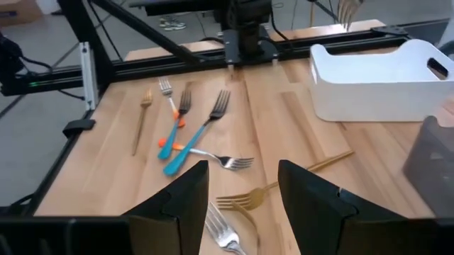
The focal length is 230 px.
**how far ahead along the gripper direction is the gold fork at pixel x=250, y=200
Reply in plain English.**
Along the tool axis, the gold fork at pixel x=250, y=200 sits beyond the tool tip by 153 mm.

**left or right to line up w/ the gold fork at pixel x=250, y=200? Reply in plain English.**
With respect to the fingers, the gold fork at pixel x=250, y=200 is located on the right.

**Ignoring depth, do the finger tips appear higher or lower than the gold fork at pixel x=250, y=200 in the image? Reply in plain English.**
The finger tips are higher in the image.

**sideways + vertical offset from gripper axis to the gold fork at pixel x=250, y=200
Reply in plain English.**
To center the gold fork at pixel x=250, y=200 on the tool axis, the gripper moves 21 mm to the right and 136 mm down.

